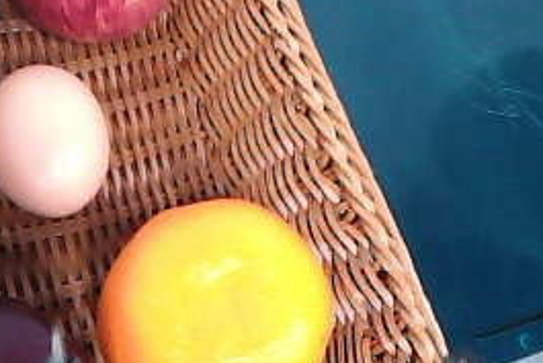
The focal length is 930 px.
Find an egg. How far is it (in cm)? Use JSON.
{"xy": [44, 124], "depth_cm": 32.2}
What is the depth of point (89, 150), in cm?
32.5
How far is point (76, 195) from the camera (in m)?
0.32
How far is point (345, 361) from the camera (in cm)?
32.6
